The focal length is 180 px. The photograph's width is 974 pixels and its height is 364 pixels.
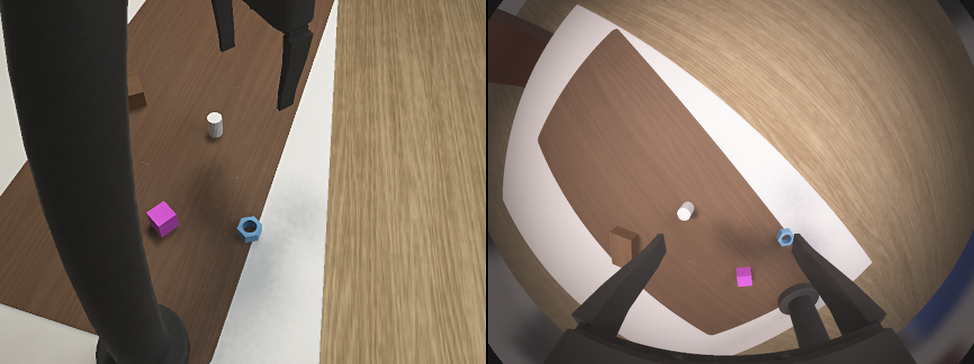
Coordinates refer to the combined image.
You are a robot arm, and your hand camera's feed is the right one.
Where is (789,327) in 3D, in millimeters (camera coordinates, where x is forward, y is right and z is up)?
(349, 151, -379)

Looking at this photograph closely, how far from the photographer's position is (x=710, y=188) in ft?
0.889

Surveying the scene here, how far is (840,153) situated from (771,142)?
0.413m

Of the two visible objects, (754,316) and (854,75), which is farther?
(854,75)

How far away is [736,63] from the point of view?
78.0 cm

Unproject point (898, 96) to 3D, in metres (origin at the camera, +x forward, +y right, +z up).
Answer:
(0.774, 1.165, 0.600)

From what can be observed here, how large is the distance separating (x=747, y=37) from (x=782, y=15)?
289 mm

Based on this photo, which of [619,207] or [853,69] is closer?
[619,207]

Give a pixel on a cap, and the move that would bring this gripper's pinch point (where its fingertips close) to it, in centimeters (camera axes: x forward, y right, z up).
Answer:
[685, 211], offset (11.1, -6.2, 0.9)

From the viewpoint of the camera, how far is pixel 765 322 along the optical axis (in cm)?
34.2

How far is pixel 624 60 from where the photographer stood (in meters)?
0.226

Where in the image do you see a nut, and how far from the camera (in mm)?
(786, 240), 283 mm

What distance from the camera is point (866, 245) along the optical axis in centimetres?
99.7

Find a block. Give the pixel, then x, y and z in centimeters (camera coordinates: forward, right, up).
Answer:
[744, 277], at (27.7, 2.2, -16.1)

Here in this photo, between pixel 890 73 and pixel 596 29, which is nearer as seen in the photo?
pixel 596 29

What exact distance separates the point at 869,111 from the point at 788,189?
40.17 inches

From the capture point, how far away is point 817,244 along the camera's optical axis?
0.964 ft

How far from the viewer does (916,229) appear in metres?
0.989

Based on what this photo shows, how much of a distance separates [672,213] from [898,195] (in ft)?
4.766

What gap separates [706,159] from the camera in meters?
0.262
